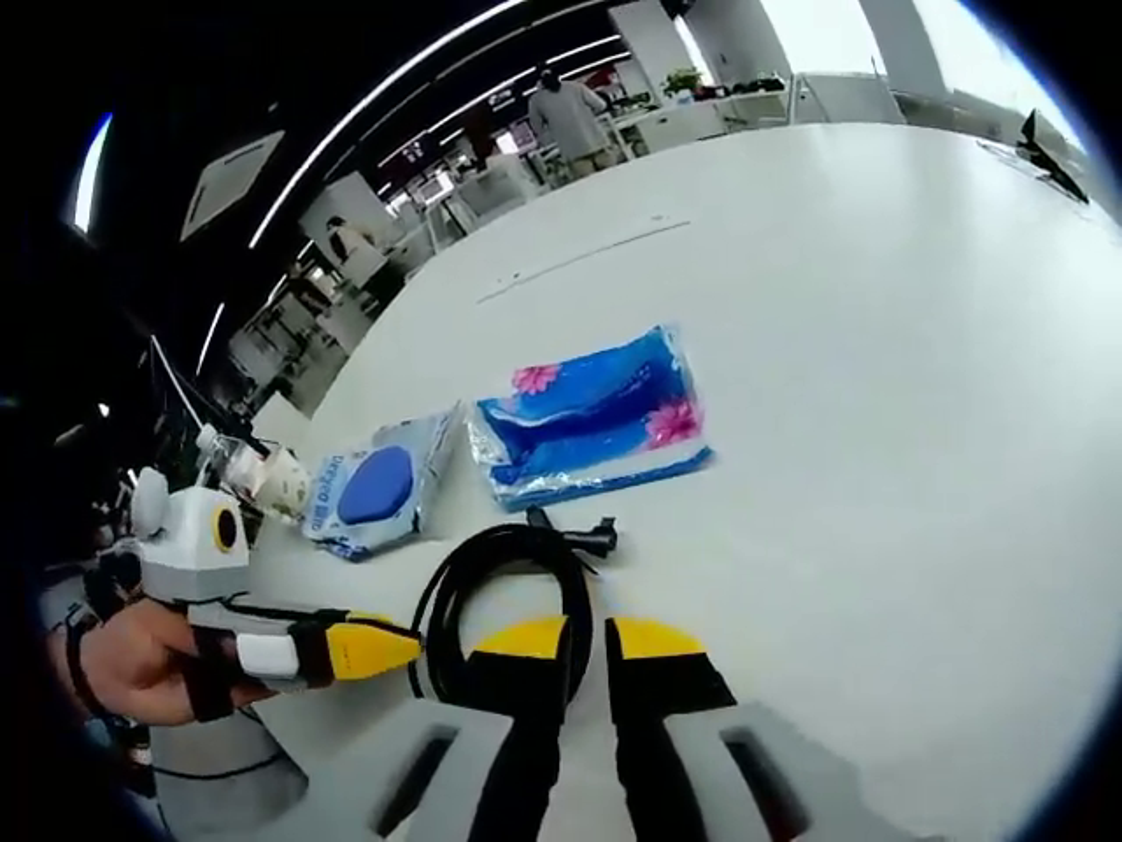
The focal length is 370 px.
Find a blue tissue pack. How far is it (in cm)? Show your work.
Pixel: (588, 421)
Endpoints: (474, 455), (695, 392)
Size in the image = √((695 − 474)² + (455 − 392)²) = 230 px
Real size ≈ 13.4 cm
Distance = focal length × real size ÷ size in the image = 370 × 13.4 ÷ 230 = 21.6 cm
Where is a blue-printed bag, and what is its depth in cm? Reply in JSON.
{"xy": [372, 492], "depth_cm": 28.2}
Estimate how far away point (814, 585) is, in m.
0.12
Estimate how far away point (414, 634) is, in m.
0.17
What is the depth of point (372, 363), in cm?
57.0
